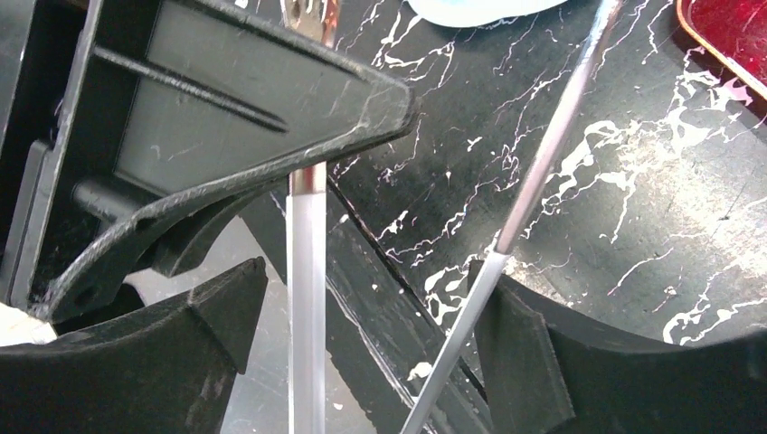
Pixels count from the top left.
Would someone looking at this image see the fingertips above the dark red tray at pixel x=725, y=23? No
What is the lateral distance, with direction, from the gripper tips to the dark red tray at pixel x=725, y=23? 23.4cm to the right
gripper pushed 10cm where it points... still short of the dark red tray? Yes
